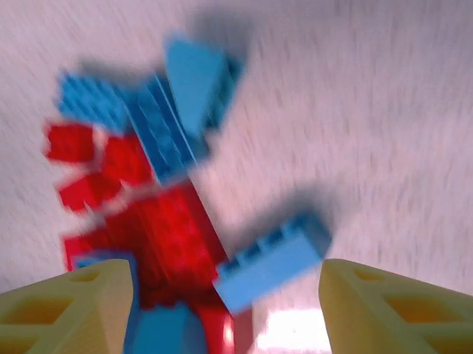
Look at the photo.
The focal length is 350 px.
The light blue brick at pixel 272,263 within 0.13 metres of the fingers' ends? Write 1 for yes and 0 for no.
1
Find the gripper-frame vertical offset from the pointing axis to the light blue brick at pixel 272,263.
down: 0.063 metres
